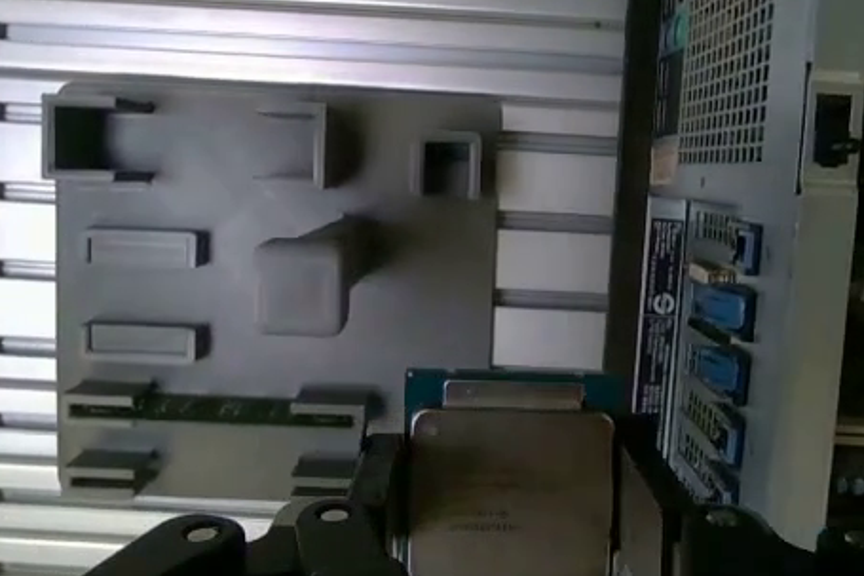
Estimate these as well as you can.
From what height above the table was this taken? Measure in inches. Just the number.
14.7

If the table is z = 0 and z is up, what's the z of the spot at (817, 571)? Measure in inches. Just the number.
10.7

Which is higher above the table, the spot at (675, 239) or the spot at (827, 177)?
spot at (827, 177)

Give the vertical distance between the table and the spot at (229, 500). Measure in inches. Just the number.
0.0

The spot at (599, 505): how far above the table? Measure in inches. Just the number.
8.8

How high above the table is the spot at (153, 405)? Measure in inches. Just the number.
0.8

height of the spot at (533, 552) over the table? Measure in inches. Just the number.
8.8

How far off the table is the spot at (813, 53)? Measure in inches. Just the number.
6.7

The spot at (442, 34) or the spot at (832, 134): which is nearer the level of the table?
spot at (442, 34)

